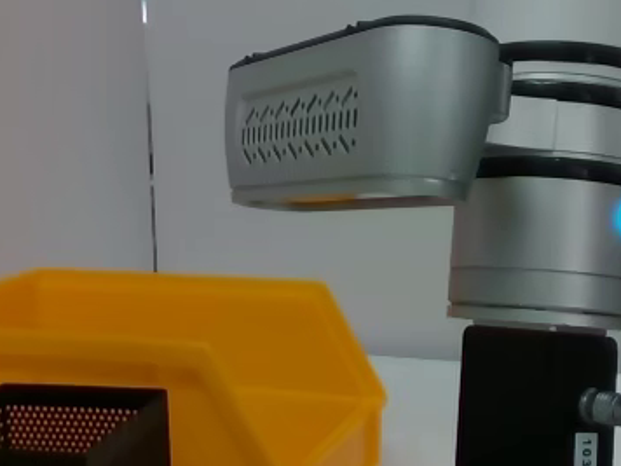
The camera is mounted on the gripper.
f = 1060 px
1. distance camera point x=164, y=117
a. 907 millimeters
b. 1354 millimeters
a
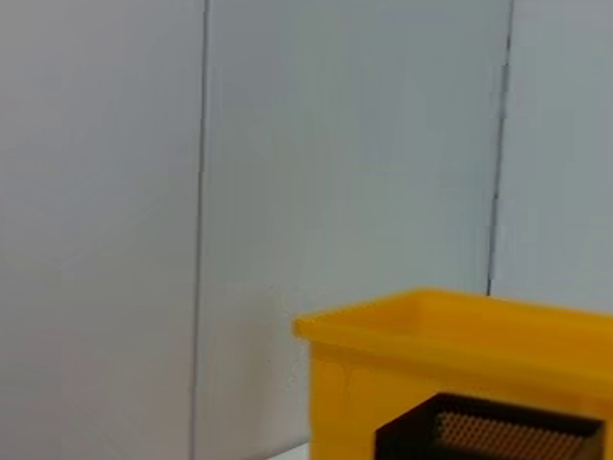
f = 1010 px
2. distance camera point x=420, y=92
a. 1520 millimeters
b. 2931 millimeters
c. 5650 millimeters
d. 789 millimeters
d
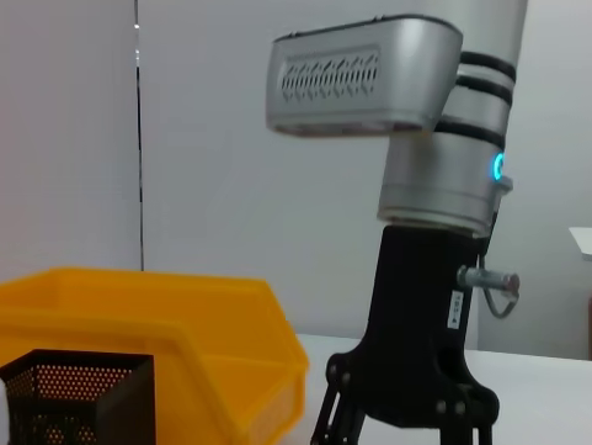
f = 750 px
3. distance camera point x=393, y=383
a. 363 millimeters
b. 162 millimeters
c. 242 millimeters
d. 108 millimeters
a
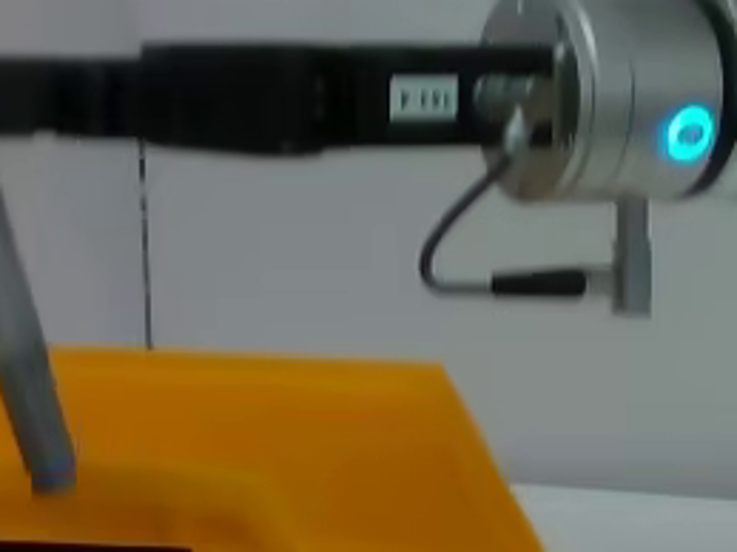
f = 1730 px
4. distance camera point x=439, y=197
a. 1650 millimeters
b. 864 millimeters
b
